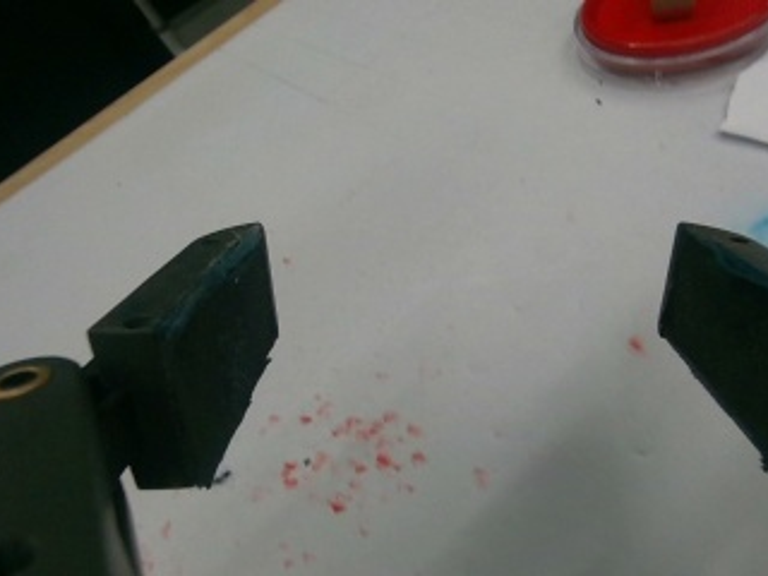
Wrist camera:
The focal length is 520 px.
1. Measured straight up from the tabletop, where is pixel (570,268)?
0 millimetres
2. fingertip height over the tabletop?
51 millimetres
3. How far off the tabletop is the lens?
131 millimetres
